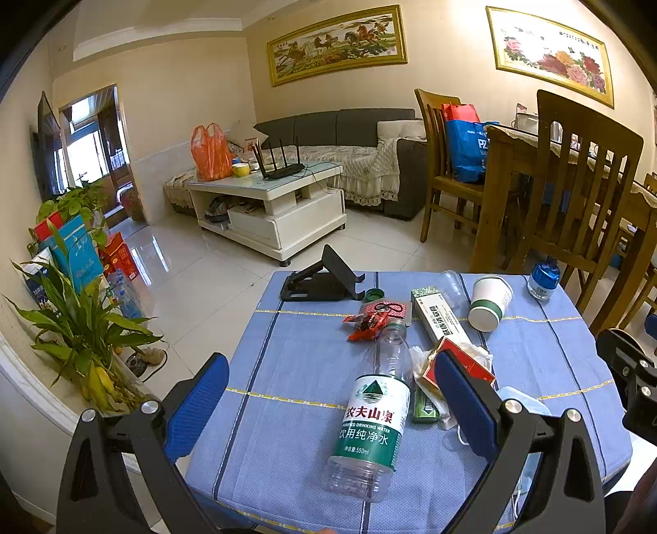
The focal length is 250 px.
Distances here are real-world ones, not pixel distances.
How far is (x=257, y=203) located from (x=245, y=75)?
9.354 ft

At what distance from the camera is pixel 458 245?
1.38m

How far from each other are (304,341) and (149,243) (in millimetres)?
2434

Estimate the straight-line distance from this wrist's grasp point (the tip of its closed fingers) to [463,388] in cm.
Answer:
7.2

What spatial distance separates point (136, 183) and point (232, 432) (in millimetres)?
3139

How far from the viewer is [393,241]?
1.48 meters

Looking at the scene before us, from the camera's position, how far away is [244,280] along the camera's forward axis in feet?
4.27

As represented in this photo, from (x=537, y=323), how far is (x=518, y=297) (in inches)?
2.80

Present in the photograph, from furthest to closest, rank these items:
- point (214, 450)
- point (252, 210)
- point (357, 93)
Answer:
1. point (357, 93)
2. point (252, 210)
3. point (214, 450)

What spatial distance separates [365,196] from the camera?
1728mm

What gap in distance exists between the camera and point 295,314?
407 millimetres

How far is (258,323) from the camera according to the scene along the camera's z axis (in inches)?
15.67

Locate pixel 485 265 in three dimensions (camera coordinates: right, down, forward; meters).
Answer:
(0.632, -0.075, 0.883)

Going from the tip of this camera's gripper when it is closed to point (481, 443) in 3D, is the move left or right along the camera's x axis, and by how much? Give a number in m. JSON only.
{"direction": "right", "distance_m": 0.050}

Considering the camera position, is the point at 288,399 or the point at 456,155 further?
the point at 456,155

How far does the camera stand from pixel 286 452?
0.23 metres

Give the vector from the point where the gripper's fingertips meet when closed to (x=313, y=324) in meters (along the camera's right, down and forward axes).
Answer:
(-0.025, 0.028, 0.255)

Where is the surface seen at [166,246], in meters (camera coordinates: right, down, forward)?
(-1.412, -0.320, 1.840)

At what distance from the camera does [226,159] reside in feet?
4.91

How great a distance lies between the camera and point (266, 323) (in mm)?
398

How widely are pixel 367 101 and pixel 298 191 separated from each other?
1572 millimetres

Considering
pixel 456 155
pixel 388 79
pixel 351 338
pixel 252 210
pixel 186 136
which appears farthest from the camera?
pixel 186 136

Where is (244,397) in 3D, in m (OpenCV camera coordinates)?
(-0.111, 0.148, 0.290)

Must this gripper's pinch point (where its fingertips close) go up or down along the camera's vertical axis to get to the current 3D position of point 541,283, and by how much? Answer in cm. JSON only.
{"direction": "up", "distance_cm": 3.5}

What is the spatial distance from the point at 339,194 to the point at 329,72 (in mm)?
1847

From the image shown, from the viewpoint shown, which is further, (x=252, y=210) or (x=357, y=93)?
(x=357, y=93)

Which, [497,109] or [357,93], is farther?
[357,93]
